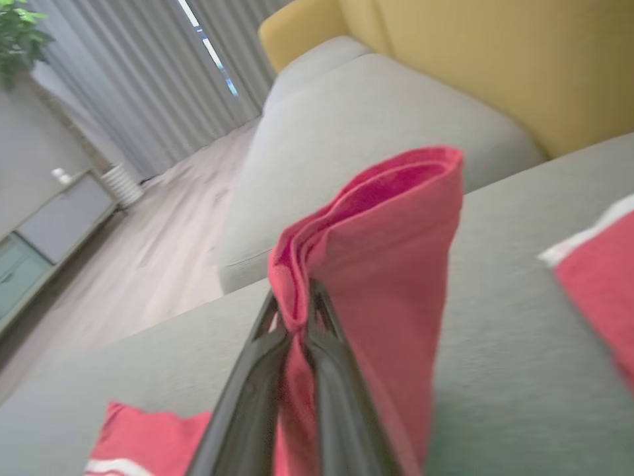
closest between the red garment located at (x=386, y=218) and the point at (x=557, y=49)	the red garment located at (x=386, y=218)
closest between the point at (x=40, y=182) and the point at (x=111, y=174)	the point at (x=40, y=182)
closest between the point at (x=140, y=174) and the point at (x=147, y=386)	the point at (x=147, y=386)
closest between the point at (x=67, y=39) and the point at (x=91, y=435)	the point at (x=91, y=435)
